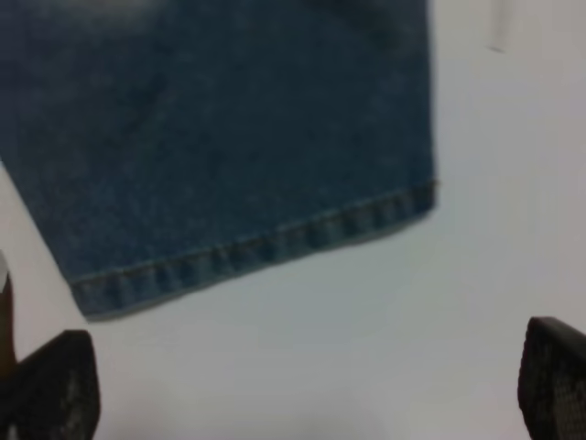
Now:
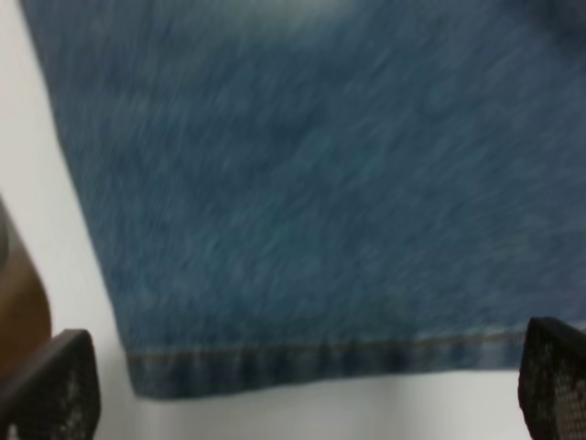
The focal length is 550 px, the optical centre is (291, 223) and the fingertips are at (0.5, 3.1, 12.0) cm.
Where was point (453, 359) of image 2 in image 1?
[310, 242]
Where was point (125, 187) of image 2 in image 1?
[40, 157]
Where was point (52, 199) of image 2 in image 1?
out of view
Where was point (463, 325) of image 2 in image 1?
[309, 214]
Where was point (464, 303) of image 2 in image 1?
[304, 197]
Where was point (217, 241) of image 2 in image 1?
[115, 187]
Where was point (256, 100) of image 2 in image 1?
[117, 76]
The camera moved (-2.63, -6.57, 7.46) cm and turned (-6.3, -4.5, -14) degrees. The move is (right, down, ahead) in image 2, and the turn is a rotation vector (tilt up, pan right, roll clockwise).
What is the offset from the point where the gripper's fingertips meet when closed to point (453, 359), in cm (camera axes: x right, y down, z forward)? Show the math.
Same point in image 1: (310, 242)
Lens distortion: small
With the camera's turn undone = (310, 242) rotated by (6.3, 4.5, 14) degrees = (355, 191)
Parallax in y = 191 - 359 = -168 px
Pixels from centre = 191 - 223 = -32 px
Depth = (focal length * move down - pixels from centre * move ahead) / parallax = (550 * (-6.57) - (-32) * 7.46) / (-168) = (-3613.5 - (-238.72)) / (-168) = -3374.78 / (-168) = 20.1 cm
Right of the camera = (x - centre x) * depth / focal length = (453 - 291) * 20.1 / 550 = 5.9 cm
Down from the camera = (y - centre y) * depth / focal length = (359 - 223) * 20.1 / 550 = 5.0 cm
Offset = (right, down, depth) - fingertips = (5.9, 5.0, 20.1) - (0.5, 3.1, 12.0) = (5.4, 1.9, 8.1) cm
Between the fingers? no
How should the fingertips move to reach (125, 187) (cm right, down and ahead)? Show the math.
Same point in image 1: (40, 157)
Lens distortion: small
With the camera's turn undone = (40, 157) rotated by (6.3, 4.5, 14) degrees = (115, 44)
Parallax in y = 44 - 187 = -143 px
Pixels from centre = 44 - 223 = -179 px
Depth = (focal length * move down - pixels from centre * move ahead) / parallax = (550 * (-6.57) - (-179) * 7.46) / (-143) = (-3613.5 - (-1335.34)) / (-143) = -2278.16 / (-143) = 15.9 cm
Right of the camera = (x - centre x) * depth / focal length = (125 - 291) * 15.9 / 550 = -4.8 cm
Down from the camera = (y - centre y) * depth / focal length = (187 - 223) * 15.9 / 550 = -1.0 cm
Offset = (right, down, depth) - fingertips = (-4.8, -1.0, 15.9) - (0.5, 3.1, 12.0) = (-5.3, -4.1, 3.9) cm
Between the fingers? no
